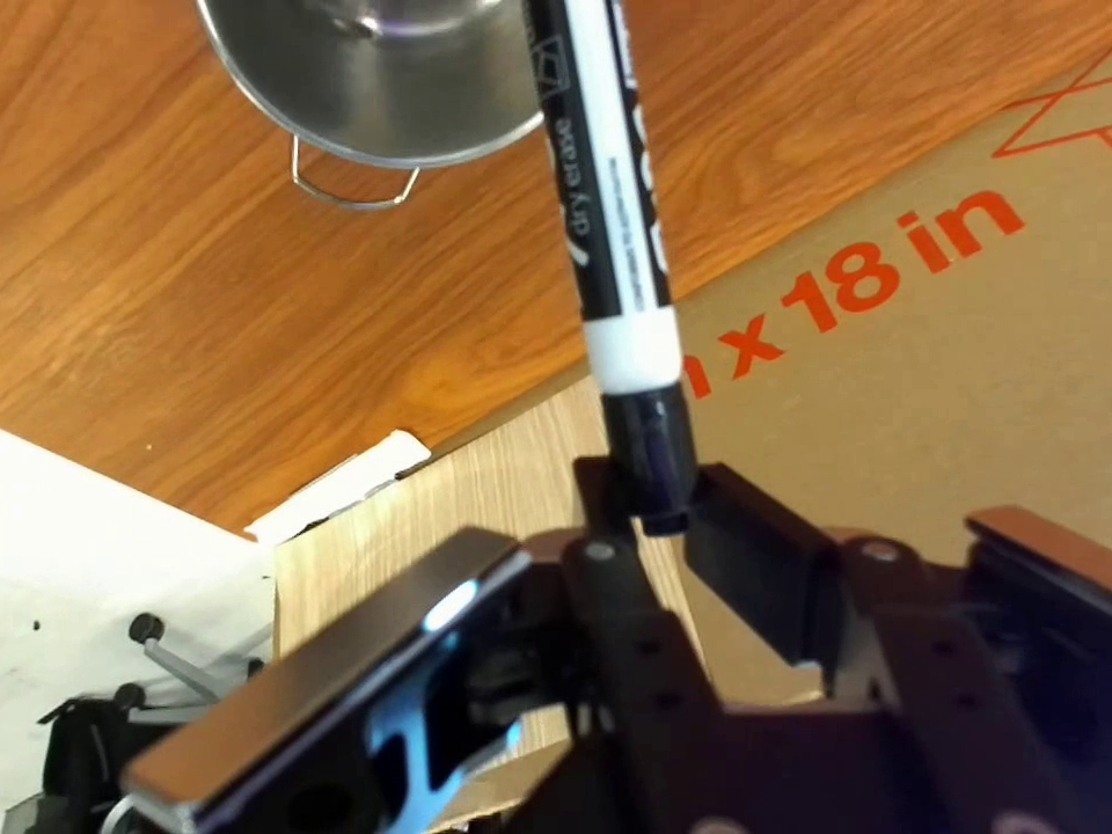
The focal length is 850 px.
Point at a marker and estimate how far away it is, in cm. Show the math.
Pixel: (601, 195)
Endpoints: (575, 271), (664, 255)
Span in pixels = √((664 − 575)² + (271 − 255)²) = 90 px
Actual span ≈ 1.6 cm
Depth = focal length × actual span ÷ span in pixels = 850 × 1.6 ÷ 90 = 15.1 cm
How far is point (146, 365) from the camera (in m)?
0.36
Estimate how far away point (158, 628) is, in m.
1.97
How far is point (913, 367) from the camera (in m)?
0.30
